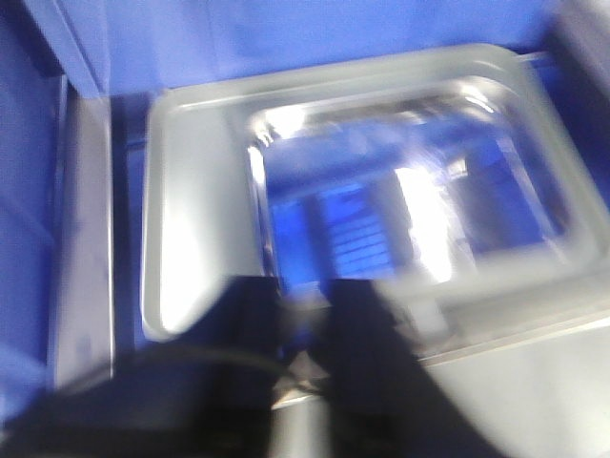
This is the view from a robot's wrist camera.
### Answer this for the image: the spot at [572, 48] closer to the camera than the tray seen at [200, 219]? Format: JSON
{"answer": false}

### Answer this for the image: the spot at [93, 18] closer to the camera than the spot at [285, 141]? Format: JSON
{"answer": true}

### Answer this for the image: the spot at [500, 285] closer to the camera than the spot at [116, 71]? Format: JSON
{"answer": true}

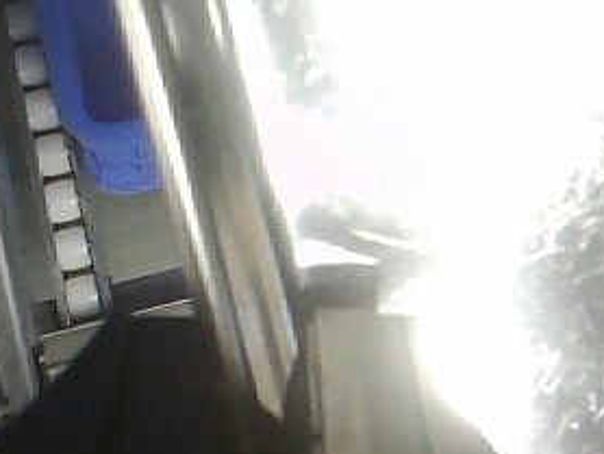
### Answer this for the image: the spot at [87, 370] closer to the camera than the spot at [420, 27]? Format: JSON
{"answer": true}

